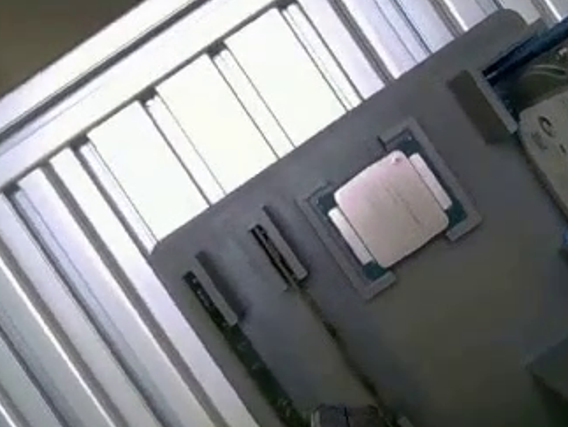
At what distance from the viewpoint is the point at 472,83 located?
286 millimetres

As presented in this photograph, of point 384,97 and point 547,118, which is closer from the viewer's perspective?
point 547,118

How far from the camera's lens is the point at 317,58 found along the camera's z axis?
0.332 meters

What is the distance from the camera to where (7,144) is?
0.340m

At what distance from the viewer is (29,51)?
1.188 m

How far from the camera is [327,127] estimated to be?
1.061 feet

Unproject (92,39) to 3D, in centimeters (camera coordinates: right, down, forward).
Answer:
(-9.2, -8.4, 33.2)

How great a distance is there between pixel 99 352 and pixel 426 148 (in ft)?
0.600

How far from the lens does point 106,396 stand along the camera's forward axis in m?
0.338

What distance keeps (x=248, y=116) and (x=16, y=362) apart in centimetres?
16.5

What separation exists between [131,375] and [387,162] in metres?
0.160

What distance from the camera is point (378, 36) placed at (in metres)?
0.329

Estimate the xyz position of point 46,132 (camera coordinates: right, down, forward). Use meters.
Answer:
(-0.114, -0.039, 0.334)

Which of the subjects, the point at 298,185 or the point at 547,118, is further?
the point at 298,185

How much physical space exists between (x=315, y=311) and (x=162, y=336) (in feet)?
0.251

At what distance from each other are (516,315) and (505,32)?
0.132 m

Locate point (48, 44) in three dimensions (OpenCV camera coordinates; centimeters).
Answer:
(-40.3, -28.9, 118.6)

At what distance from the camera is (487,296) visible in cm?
32.0

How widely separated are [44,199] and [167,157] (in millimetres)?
64

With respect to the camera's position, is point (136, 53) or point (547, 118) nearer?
point (547, 118)

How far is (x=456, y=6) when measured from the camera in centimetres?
32.7
